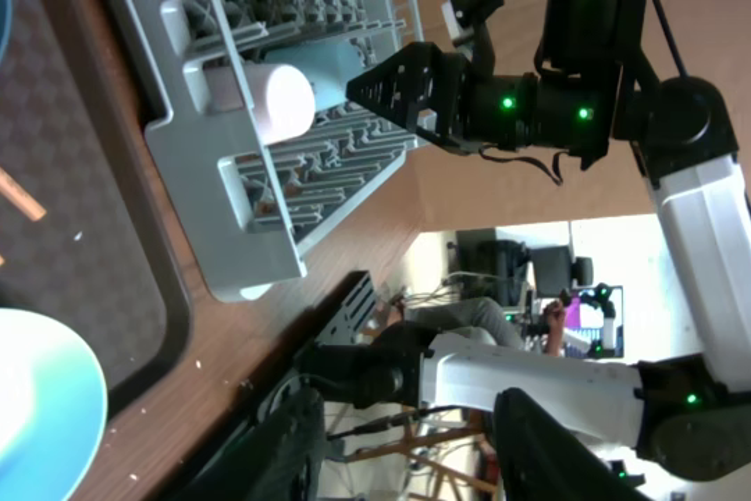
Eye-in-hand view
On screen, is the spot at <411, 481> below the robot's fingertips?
Yes.
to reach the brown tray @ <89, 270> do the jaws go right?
no
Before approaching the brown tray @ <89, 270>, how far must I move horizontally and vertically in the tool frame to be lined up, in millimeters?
Aligning the claw with the brown tray @ <89, 270> in the gripper frame takes 216 millimeters to the left and 74 millimeters down.
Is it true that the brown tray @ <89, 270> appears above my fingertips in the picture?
Yes.
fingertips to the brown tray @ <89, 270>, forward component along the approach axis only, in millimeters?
In the gripper's forward direction, the gap from the tips to the brown tray @ <89, 270> measures 197 millimeters.
